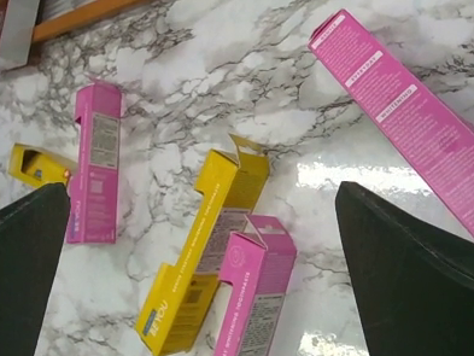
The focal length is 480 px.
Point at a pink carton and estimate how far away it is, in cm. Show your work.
Position in the image: (472, 176)
Endpoints: (402, 153), (448, 107)
Apparent size = sqrt((448 - 402)^2 + (153 - 107)^2) = 65 px
Actual size ≈ 3.2 cm
Distance = focal length * actual size / apparent size = 480 * 3.2 / 65 = 23.6 cm
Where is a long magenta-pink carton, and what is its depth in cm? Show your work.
Position in the image: (93, 188)
Endpoints: (91, 242), (97, 81)
Apparent size = sqrt((97 - 91)^2 + (242 - 81)^2) = 161 px
Actual size ≈ 16.2 cm
Distance = focal length * actual size / apparent size = 480 * 16.2 / 161 = 48.3 cm
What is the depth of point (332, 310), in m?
0.297
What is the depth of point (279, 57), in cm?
36.7
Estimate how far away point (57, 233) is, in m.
0.138
